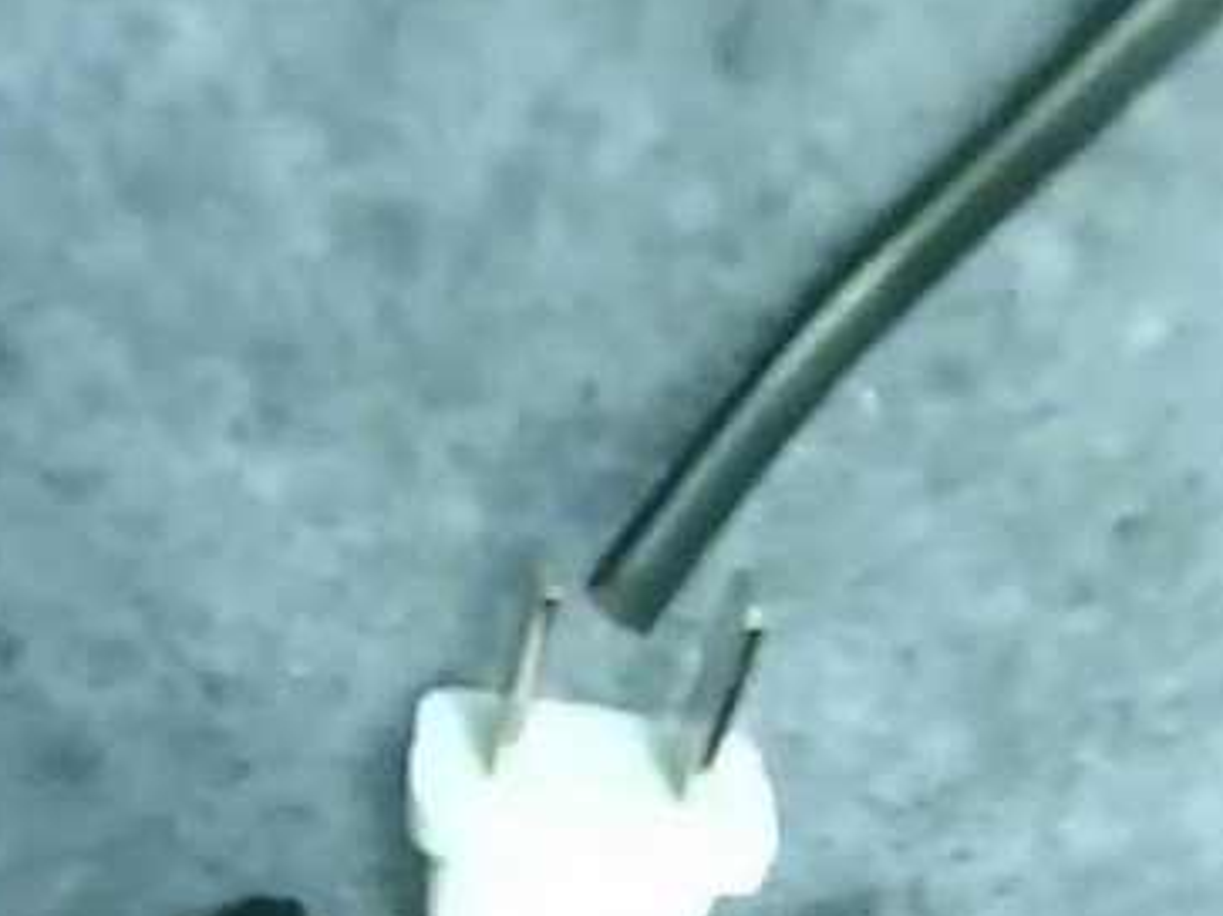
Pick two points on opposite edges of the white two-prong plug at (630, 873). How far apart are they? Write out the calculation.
Actual span ≈ 2.2 cm
Edge pixels: (429, 890), (769, 862)
Span in pixels = √((769 - 429)² + (890 - 862)²) = 341 px
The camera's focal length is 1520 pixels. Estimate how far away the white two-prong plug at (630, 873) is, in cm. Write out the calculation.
Depth = focal length · actual span / span in pixels = 1520 · 2.2 / 341 = 9.8 cm
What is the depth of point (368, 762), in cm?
10.5
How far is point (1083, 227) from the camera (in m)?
0.085
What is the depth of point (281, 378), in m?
0.091
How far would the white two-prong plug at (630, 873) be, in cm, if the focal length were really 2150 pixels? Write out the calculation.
Depth = focal length · actual span / span in pixels = 2150 · 2.2 / 341 = 13.9 cm
